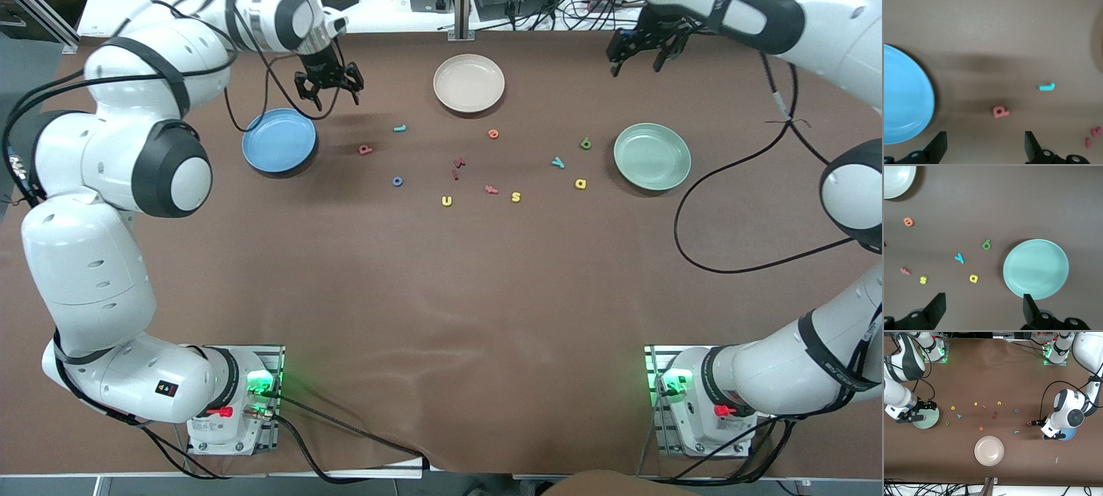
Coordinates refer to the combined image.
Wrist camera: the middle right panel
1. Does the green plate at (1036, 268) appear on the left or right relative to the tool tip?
Going by the photo, right.
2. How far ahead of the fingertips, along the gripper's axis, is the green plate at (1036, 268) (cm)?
About 25.7 cm.
